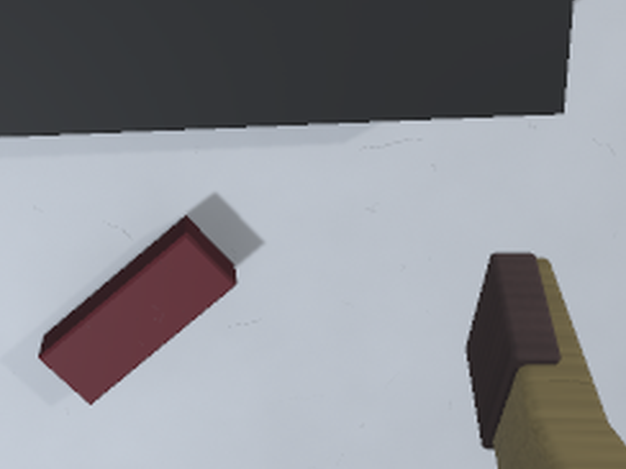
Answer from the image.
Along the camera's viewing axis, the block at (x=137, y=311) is 12.7 inches out.
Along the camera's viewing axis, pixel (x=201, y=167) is 12.8 inches out.
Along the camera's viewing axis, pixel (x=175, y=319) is 12.8 inches out.
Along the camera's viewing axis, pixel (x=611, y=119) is 13.4 inches out.
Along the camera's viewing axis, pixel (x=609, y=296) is 14.5 inches out.
